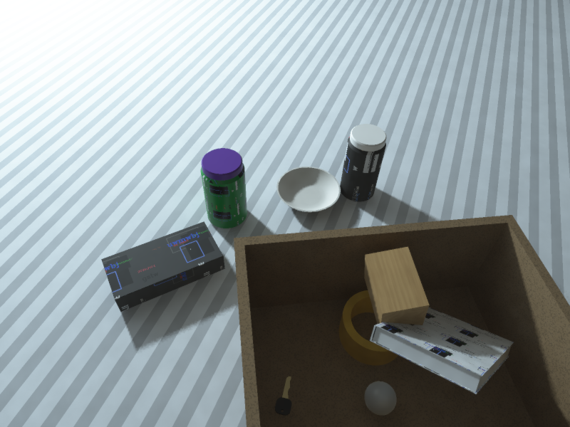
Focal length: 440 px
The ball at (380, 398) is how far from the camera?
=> 57.8 cm
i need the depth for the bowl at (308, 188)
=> 89.1 cm
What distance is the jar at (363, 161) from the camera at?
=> 79.2 cm
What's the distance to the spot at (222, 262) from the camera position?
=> 74.4 cm
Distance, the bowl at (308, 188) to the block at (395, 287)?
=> 38.3 cm
